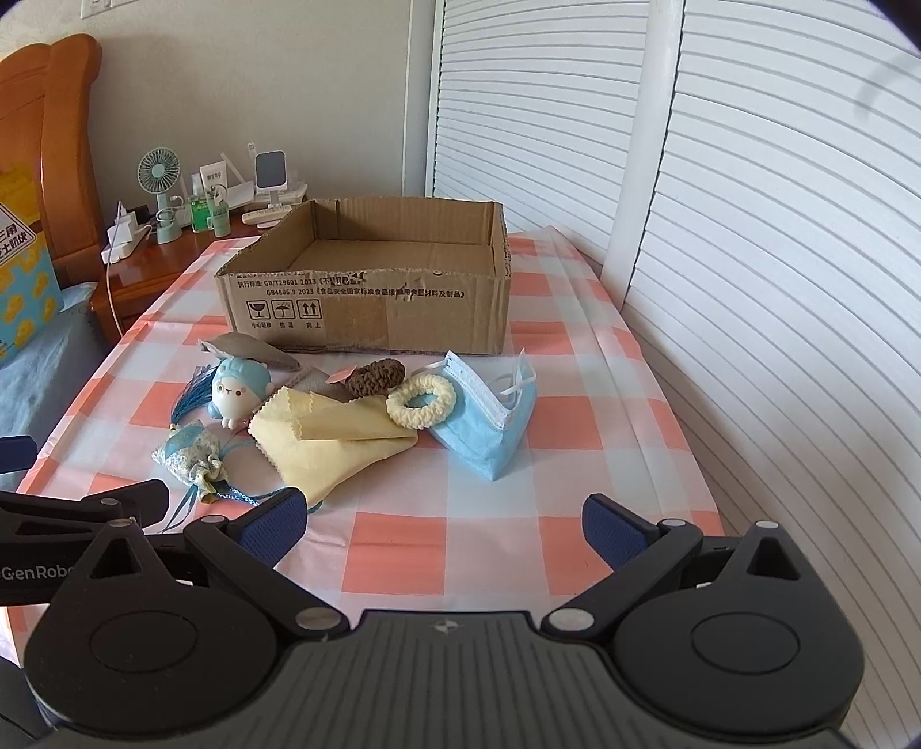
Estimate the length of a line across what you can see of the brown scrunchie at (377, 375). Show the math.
True size ≈ 4.5 cm
Edges: (344, 388), (405, 371)
Size in the image = √((405 − 344)² + (388 − 371)²) = 63 px
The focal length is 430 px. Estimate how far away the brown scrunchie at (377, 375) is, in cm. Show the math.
Depth = focal length × true size ÷ size in the image = 430 × 4.5 ÷ 63 = 30.7 cm
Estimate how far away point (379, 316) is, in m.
0.347
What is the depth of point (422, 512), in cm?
25.8
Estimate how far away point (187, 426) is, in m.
0.279
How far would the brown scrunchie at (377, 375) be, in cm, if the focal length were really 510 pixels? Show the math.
Depth = focal length × true size ÷ size in the image = 510 × 4.5 ÷ 63 = 36.4 cm
